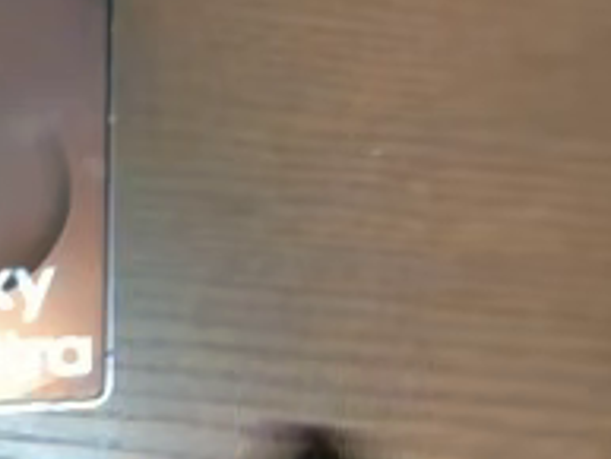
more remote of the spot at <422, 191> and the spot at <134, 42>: the spot at <422, 191>
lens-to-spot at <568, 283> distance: 313 mm
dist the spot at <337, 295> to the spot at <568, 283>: 68 mm
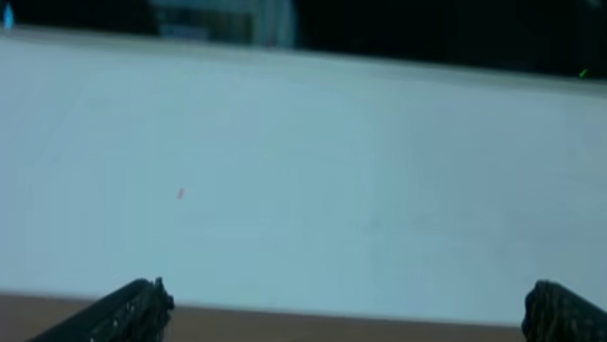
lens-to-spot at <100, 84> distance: 624 mm
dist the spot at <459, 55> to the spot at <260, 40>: 281 mm
